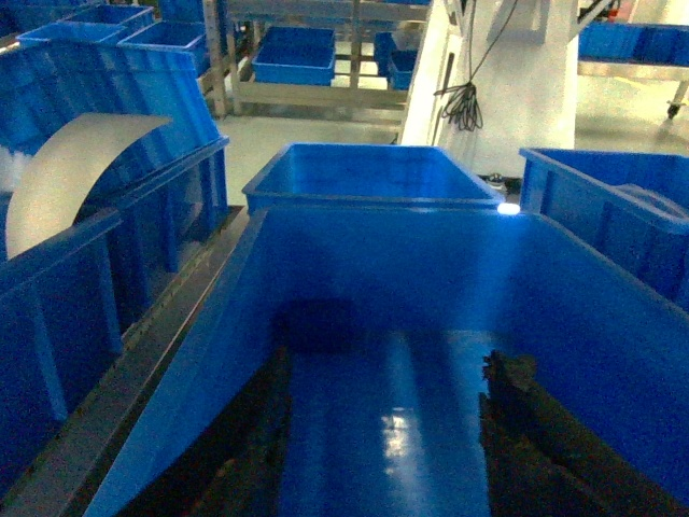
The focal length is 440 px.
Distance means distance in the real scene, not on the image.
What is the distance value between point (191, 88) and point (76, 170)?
0.444 m

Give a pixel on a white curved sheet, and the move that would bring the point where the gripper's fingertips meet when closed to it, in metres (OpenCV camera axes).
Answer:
(75, 173), offset (-0.279, -0.114, 0.319)

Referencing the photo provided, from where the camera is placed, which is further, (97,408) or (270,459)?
(97,408)

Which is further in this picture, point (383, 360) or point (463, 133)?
point (463, 133)

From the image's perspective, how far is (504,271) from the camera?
517 mm

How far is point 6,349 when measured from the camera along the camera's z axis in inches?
12.49

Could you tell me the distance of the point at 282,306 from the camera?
52.2 centimetres

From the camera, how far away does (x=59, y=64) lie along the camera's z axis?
1.528 feet

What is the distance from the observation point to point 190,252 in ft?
2.358

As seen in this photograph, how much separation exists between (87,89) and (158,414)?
1.512 ft

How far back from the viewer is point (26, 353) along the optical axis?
34.0 centimetres

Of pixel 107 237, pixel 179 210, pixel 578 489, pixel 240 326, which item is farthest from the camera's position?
pixel 179 210

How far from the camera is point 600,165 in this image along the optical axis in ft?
3.041

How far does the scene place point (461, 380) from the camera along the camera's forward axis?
1.551 feet

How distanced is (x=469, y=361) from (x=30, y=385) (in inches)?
16.62

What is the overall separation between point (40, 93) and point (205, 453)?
21.64 inches

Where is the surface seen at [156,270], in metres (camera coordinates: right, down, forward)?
(-0.283, 0.004, 0.617)

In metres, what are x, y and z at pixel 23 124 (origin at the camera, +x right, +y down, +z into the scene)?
(-0.366, -0.158, 0.476)
